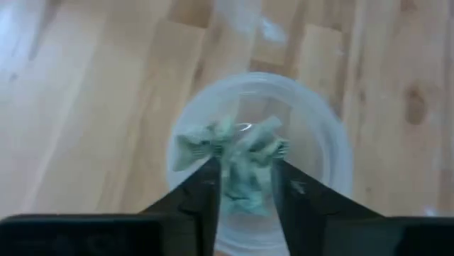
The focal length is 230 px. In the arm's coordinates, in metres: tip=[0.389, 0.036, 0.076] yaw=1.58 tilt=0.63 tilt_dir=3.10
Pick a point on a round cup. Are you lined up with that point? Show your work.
Round cup: pixel (251, 96)
Where the gripper would land, going straight down: (242, 176)
Offset right in the picture ≈ 0.011 m
Offset up in the picture ≈ 0.069 m
Picture right, in the arm's axes = (cos(yaw), sin(yaw)) = (cos(1.58), sin(1.58)) = (-0.009, 1.000)
Picture up, in the arm's axes = (-sin(yaw), cos(yaw)) = (-1.000, -0.009)
Move = offset right * picture right + offset up * picture up = 0.011 * (-0.009, 1.000) + 0.069 * (-1.000, -0.009) = (-0.069, 0.010) m
Target = tip + move = (0.389, 0.036) + (-0.069, 0.010) = (0.320, 0.046) m
Length of the move = sqrt((-0.069)^2 + 0.010^2) = 0.070 m
Lined up (within 0.02 m)? 0.070 >= 0.02, so no
